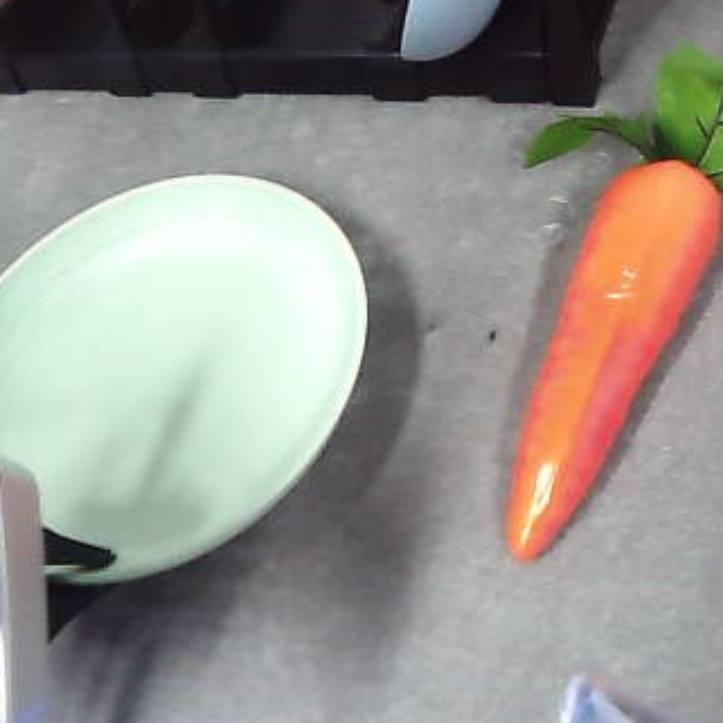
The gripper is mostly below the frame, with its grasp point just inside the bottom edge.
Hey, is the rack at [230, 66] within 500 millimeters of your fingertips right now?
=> yes
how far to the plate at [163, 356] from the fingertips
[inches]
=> about 12.6 inches
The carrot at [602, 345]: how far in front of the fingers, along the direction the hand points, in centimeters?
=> about 21.5 centimeters
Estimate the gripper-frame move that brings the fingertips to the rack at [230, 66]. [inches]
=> right 0.1 inches / up 3.7 inches / forward 15.5 inches
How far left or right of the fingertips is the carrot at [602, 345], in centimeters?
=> right 12.4 centimeters
